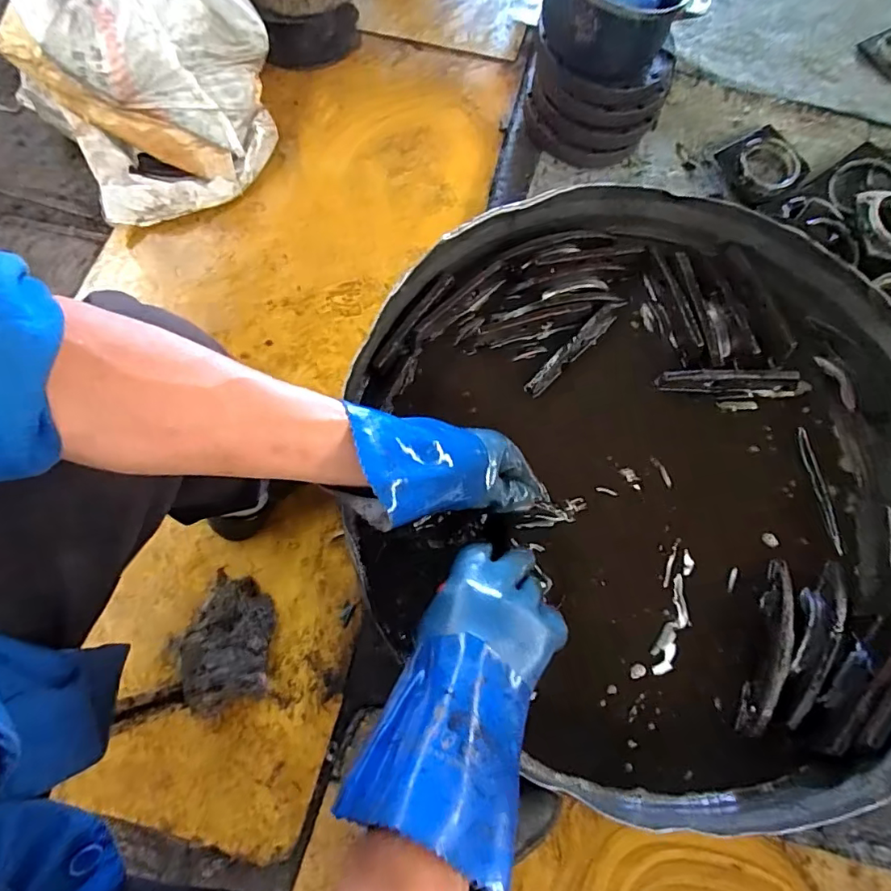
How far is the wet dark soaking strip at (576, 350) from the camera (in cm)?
56.7
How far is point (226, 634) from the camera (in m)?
0.73
